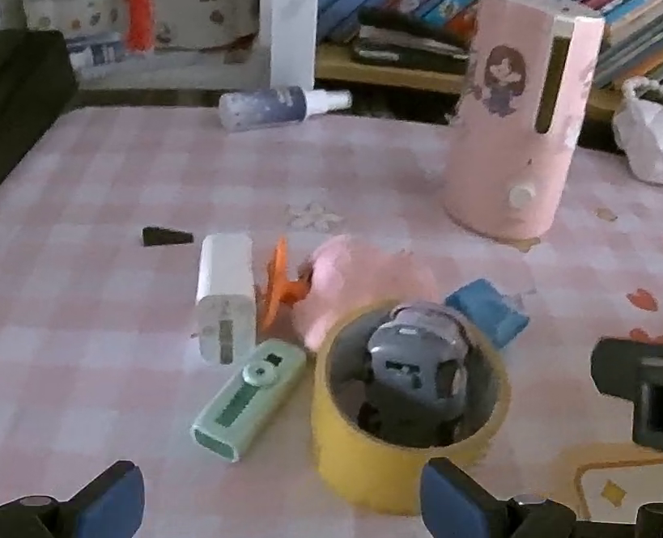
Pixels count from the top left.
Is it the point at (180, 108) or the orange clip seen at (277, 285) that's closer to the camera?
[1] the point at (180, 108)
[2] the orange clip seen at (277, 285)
[2] the orange clip seen at (277, 285)
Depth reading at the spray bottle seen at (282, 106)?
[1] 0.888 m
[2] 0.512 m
[2] 0.512 m
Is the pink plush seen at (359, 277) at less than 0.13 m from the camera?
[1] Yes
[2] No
[2] No
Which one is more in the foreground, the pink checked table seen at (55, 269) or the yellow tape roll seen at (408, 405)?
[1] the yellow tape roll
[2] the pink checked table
[1] the yellow tape roll
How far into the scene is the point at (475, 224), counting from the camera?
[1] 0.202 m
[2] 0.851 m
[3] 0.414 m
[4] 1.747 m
[3] 0.414 m
